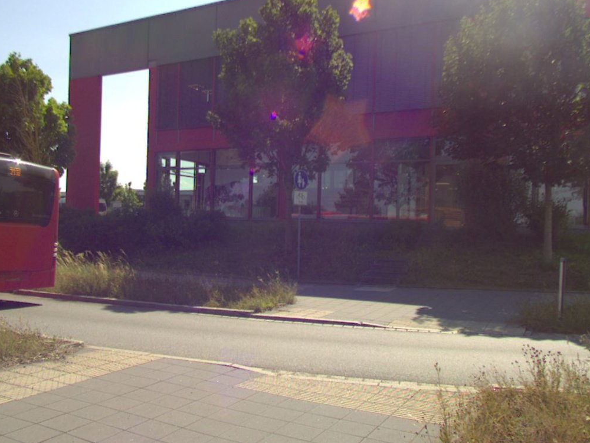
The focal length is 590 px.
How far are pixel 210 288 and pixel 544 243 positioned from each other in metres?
12.6

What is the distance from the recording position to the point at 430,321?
10872mm

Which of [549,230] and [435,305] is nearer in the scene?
[435,305]

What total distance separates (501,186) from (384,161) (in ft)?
30.0

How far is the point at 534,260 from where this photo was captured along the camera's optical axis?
58.5 feet

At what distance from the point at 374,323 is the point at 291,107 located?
37.0 feet

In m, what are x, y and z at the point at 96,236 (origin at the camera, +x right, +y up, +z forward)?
(-7.46, -0.54, 21.37)

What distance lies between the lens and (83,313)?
35.1ft

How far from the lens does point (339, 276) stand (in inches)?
681

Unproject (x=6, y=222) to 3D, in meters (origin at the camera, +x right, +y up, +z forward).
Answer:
(-5.08, -0.01, 9.83)

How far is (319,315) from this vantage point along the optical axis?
36.3ft

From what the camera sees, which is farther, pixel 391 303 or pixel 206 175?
pixel 206 175

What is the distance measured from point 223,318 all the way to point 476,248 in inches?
481

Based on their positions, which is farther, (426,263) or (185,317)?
(426,263)

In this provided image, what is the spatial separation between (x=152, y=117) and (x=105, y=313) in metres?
21.6

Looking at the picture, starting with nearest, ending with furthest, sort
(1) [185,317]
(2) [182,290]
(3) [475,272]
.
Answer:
1. (1) [185,317]
2. (2) [182,290]
3. (3) [475,272]

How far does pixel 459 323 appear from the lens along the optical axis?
1076cm

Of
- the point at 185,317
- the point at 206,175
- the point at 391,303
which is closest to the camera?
the point at 185,317

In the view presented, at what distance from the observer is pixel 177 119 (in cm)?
3011

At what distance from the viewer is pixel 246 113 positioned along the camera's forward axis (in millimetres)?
18982

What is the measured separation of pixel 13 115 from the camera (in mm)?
22464

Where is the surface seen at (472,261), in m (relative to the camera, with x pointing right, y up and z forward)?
(5.23, -1.16, 18.39)

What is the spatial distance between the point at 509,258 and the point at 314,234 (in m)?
7.69
